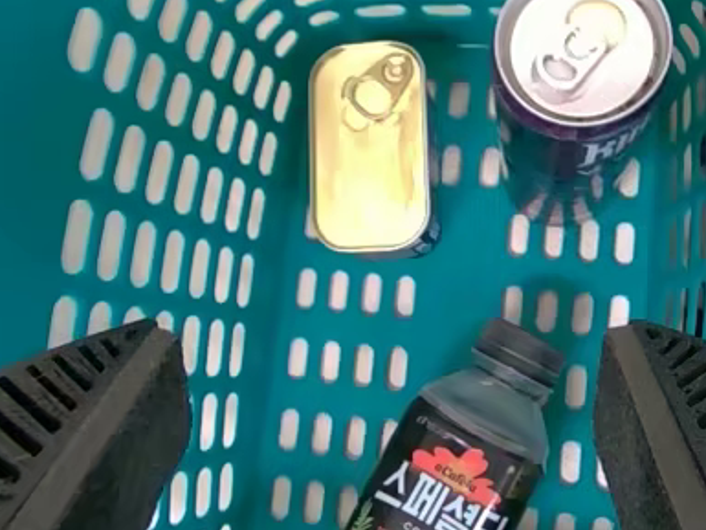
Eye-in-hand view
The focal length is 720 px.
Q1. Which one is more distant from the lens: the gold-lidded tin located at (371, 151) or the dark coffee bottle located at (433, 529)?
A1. the gold-lidded tin

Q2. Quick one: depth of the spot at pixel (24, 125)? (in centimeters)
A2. around 23 cm

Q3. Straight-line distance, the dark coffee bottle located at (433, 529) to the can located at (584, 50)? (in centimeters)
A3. around 19 cm

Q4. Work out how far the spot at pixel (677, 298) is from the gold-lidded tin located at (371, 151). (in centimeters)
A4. around 15 cm

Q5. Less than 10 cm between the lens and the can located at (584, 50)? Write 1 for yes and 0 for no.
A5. 0

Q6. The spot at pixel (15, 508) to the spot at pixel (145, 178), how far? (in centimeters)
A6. around 22 cm

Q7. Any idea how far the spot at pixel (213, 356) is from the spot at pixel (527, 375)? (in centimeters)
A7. around 14 cm

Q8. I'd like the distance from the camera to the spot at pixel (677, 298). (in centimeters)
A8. around 30 cm

